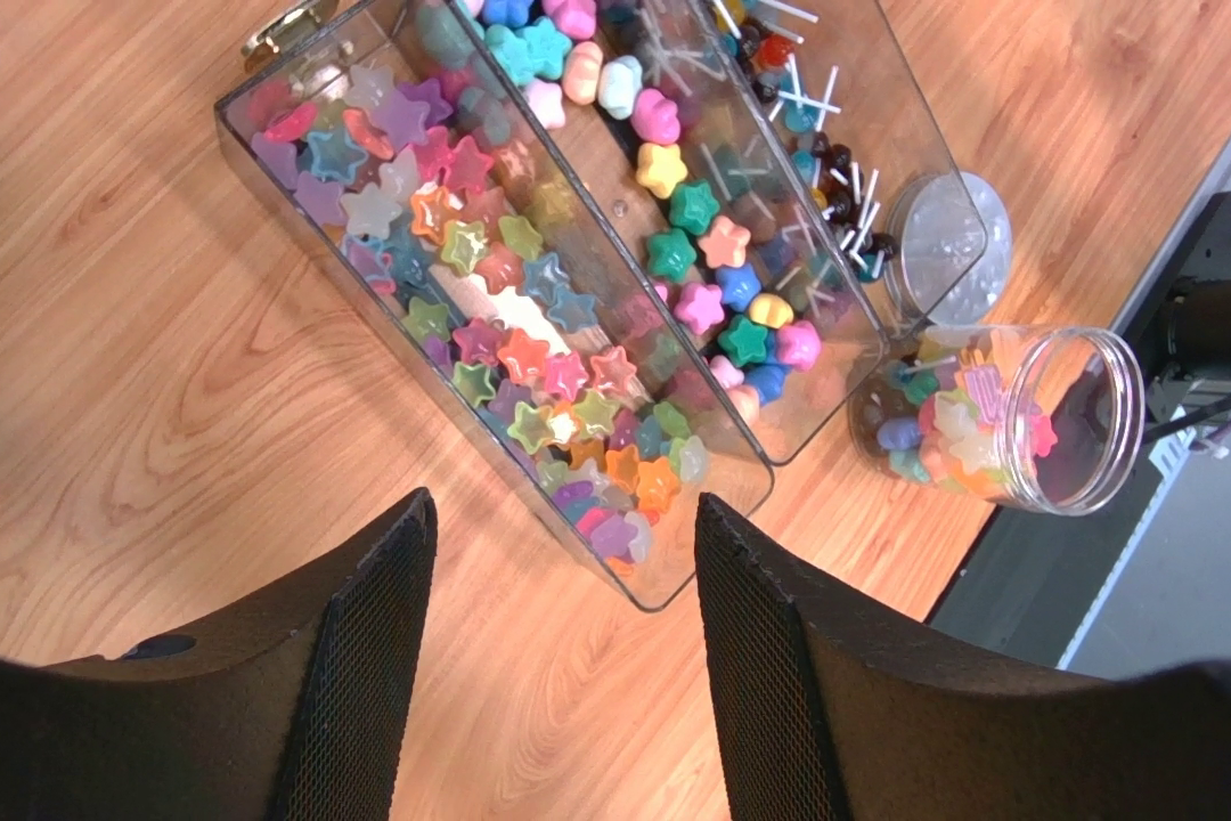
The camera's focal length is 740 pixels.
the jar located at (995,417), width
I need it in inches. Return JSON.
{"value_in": 3.2}
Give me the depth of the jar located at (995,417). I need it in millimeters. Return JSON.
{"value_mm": 323}
